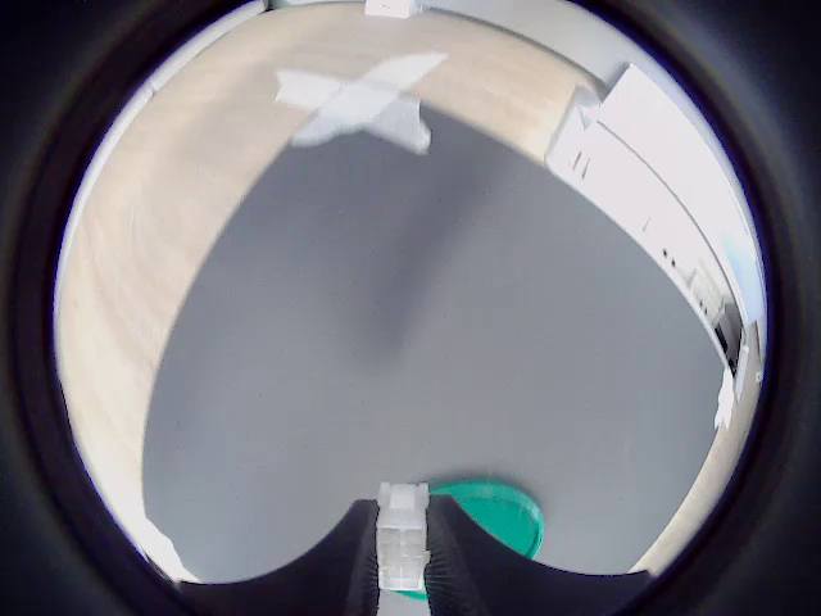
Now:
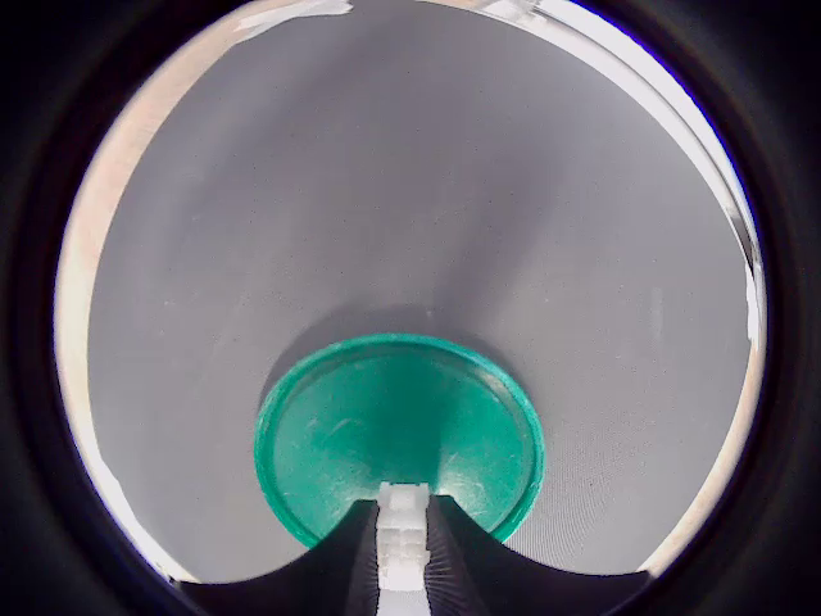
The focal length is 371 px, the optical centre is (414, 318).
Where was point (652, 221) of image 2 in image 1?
[638, 394]
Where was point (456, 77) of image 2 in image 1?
[526, 292]
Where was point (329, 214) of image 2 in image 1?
[431, 421]
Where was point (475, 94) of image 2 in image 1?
[538, 313]
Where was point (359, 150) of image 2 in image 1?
[453, 372]
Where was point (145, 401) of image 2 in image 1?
[250, 514]
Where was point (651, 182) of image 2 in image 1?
[647, 361]
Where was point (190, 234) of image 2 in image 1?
[302, 411]
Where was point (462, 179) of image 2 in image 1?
[520, 396]
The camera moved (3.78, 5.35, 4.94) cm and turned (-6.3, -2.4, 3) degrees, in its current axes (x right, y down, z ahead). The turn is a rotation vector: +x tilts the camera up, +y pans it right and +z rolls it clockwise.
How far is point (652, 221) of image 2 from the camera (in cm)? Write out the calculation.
Match in image 1: (638, 394)
Lens distortion: too large to triangulate
Estimated depth: about 9.6 cm
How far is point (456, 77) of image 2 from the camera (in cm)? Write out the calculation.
Match in image 1: (526, 292)
Lens distortion: too large to triangulate
Estimated depth: about 9.4 cm
